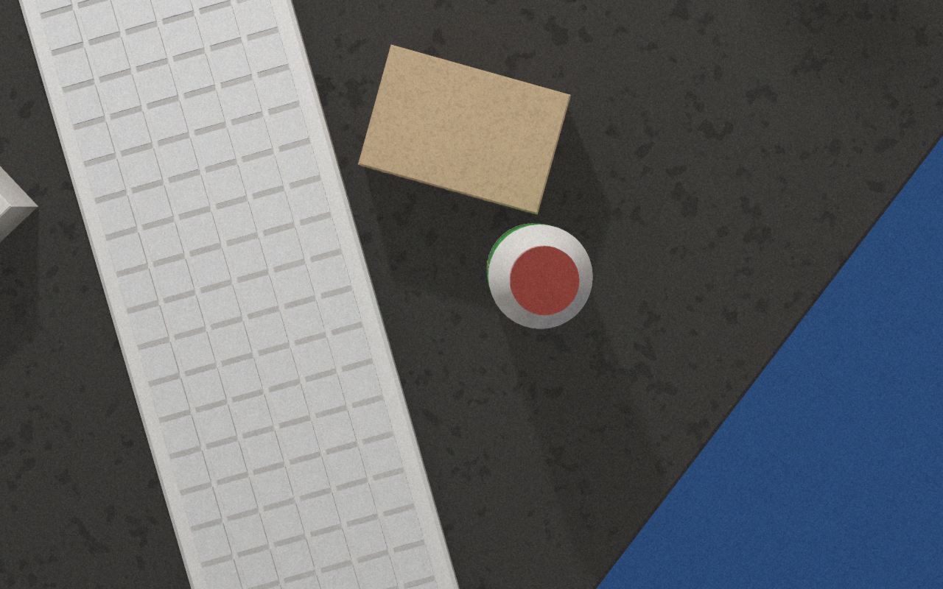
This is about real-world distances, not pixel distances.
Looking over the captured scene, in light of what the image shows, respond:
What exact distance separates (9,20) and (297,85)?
0.494ft

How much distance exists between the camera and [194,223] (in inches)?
33.14

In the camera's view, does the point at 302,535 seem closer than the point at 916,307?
Yes

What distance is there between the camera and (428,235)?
2.819 feet

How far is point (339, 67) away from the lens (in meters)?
0.855

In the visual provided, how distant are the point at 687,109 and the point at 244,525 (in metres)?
0.306

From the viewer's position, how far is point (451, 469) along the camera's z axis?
0.865 metres

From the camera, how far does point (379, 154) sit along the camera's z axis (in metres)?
0.809

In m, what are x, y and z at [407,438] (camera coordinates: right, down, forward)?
(-0.032, 0.072, 0.850)

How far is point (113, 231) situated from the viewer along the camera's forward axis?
84.2 cm

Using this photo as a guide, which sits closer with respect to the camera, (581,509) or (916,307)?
(581,509)

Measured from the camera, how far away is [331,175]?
844 millimetres

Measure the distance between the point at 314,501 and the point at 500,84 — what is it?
0.748 feet

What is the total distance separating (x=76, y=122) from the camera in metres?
0.839

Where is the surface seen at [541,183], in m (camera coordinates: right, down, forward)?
(0.033, -0.053, 0.810)

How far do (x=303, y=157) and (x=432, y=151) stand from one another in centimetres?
7.2
